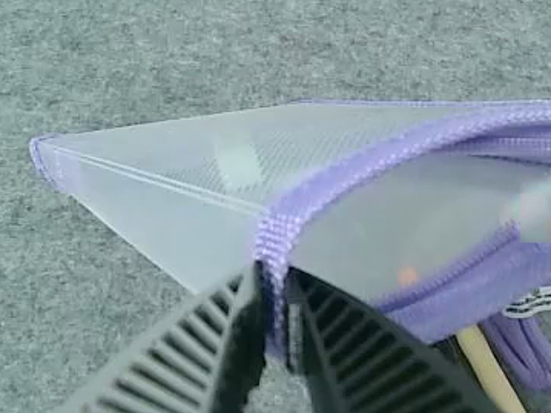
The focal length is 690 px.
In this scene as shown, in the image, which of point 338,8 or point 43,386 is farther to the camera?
point 338,8

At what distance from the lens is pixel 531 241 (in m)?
0.154

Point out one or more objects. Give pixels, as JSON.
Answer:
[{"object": "pouch", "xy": [295, 171]}]

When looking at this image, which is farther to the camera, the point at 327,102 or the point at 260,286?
the point at 327,102

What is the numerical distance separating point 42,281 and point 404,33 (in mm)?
223

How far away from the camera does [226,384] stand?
0.100m

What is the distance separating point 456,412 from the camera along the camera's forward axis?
0.294 feet

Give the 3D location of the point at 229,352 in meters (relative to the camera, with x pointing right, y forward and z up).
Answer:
(-0.007, 0.105, -0.022)

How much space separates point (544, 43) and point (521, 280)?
0.263 meters

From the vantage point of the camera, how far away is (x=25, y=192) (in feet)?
1.069

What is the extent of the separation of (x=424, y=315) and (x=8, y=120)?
0.860ft

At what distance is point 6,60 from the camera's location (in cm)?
36.1

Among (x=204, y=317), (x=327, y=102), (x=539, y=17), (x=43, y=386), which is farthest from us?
(x=539, y=17)

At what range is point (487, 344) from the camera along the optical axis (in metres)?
0.288

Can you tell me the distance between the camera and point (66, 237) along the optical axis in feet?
1.036

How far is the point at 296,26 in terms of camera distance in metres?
0.374

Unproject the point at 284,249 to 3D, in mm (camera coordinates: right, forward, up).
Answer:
(2, 123, -8)

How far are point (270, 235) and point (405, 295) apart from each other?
0.041m
